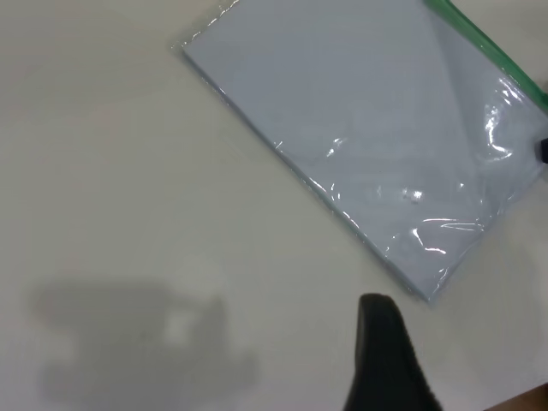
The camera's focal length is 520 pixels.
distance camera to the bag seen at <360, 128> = 48.4 cm
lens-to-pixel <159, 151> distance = 43.3 cm
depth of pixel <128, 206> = 42.0 cm
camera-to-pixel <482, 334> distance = 48.4 cm
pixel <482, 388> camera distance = 47.6 cm
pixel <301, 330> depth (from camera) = 44.1 cm
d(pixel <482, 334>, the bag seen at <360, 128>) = 21.9 cm
